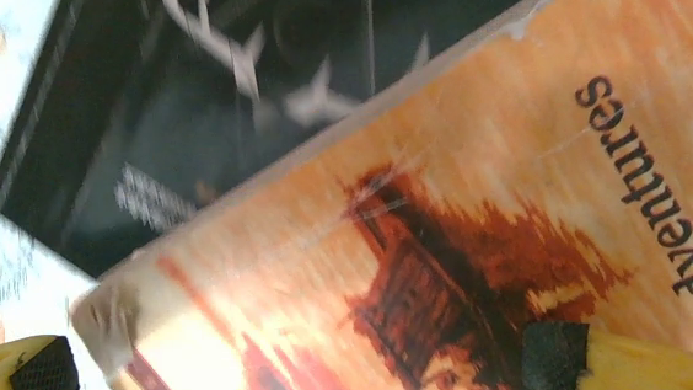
Operator: In which direction, leftward or rightward from the camera, would a sideways sweep of the black book at [213, 62] bring it into contact with the orange book at [424, 247]?
Robot: Rightward.
Operator: In image terms, which way, right or left, should the gripper shift to go from the orange book at [424, 247] over to the black book at [213, 62]?
Robot: Left.
Operator: If this picture were rotated 90 degrees counterclockwise, which of the black book at [213, 62] or the orange book at [424, 247] would be further left?
Robot: The black book.
